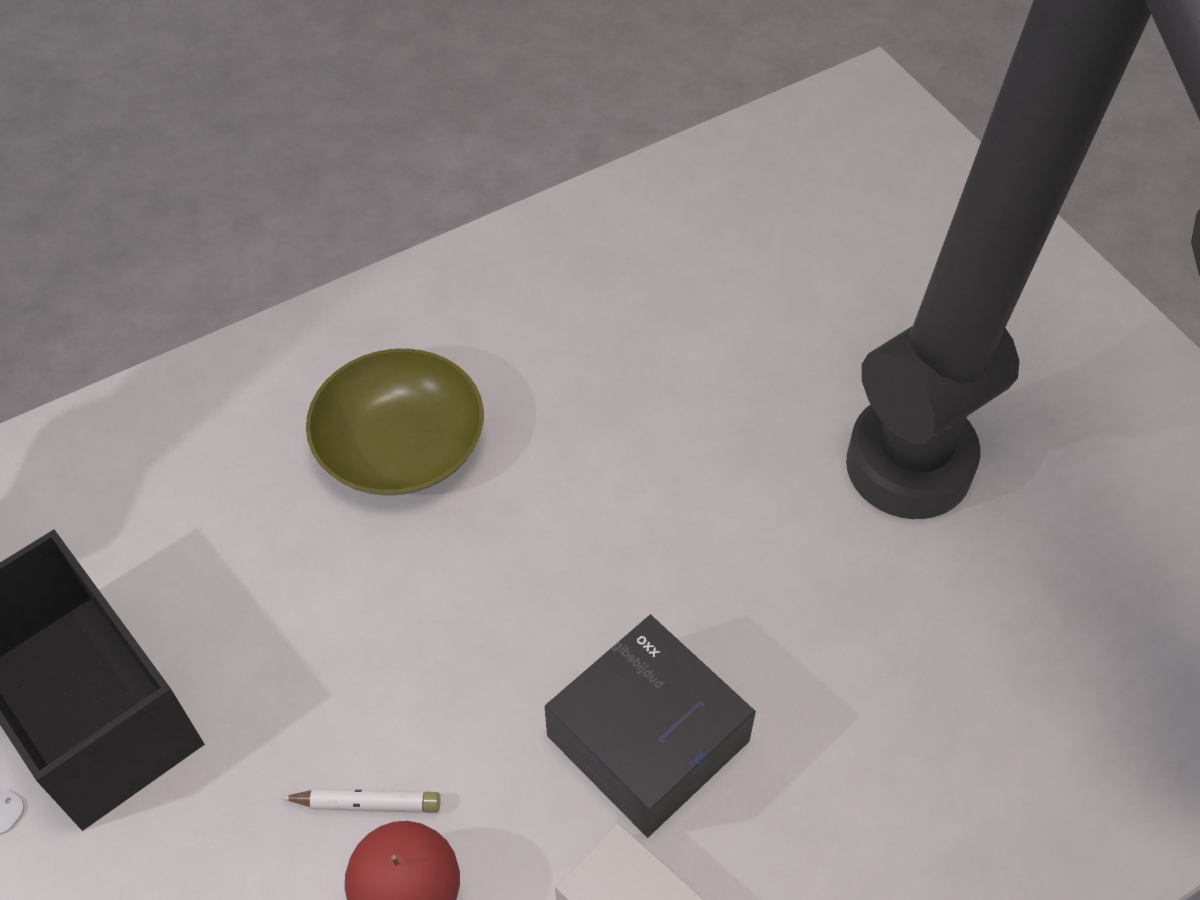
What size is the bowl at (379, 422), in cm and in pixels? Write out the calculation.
Physical span: about 12.5 cm
Edge pixels: (306, 428), (483, 415)
Span in the image = sqrt((483 - 306)^2 + (428 - 415)^2) = 177 px
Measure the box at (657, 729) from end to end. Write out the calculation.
Physical span: about 9.8 cm
Edge pixels: (593, 664), (707, 781)
Span in the image = sqrt((707 - 593)^2 + (781 - 664)^2) = 163 px
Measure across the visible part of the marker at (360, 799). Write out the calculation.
Physical span: about 9.8 cm
Edge pixels: (281, 797), (439, 802)
Span in the image = sqrt((439 - 281)^2 + (802 - 797)^2) = 158 px
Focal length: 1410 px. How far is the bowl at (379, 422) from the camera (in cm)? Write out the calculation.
Depth = focal length * physical span / span in the image = 1410 * 12.5 / 177 = 99.6 cm
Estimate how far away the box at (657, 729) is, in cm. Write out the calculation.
Depth = focal length * physical span / span in the image = 1410 * 9.8 / 163 = 84.8 cm
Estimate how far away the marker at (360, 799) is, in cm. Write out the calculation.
Depth = focal length * physical span / span in the image = 1410 * 9.8 / 158 = 87.5 cm
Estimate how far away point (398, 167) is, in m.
2.338
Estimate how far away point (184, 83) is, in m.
2.454
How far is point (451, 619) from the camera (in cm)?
94.2
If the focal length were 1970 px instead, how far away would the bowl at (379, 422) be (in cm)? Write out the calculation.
Depth = focal length * physical span / span in the image = 1970 * 12.5 / 177 = 139.1 cm
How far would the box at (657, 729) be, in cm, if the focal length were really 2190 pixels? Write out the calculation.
Depth = focal length * physical span / span in the image = 2190 * 9.8 / 163 = 131.7 cm
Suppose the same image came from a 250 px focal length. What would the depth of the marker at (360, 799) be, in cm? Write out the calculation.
Depth = focal length * physical span / span in the image = 250 * 9.8 / 158 = 15.5 cm
